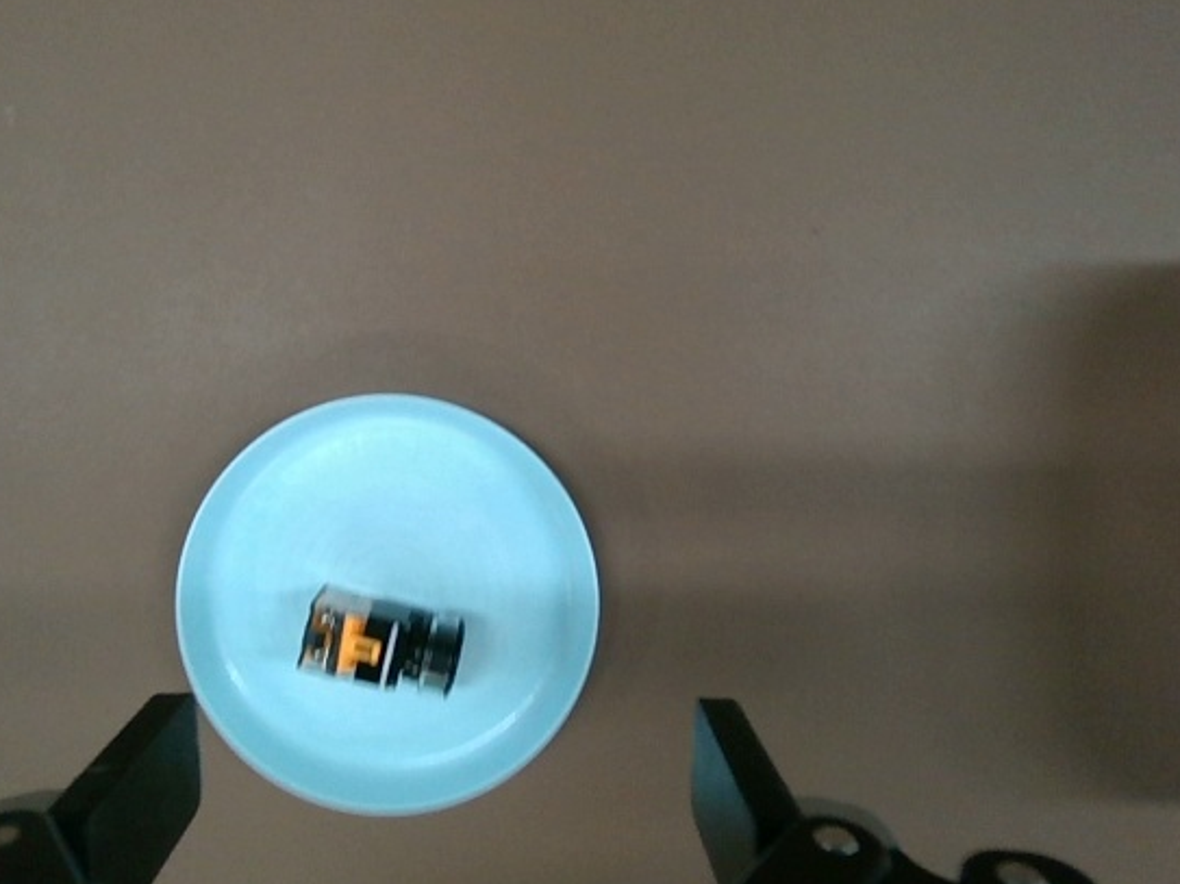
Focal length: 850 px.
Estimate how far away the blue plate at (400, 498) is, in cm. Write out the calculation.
Real span ≈ 18.6 cm
Edge pixels: (177, 604), (598, 604)
Span in the image = 598 − 177 = 421 px
Depth = focal length × real span / span in the image = 850 × 18.6 / 421 = 37.6 cm
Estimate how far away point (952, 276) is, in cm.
38.9
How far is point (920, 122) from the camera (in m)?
0.386
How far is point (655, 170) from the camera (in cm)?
38.4
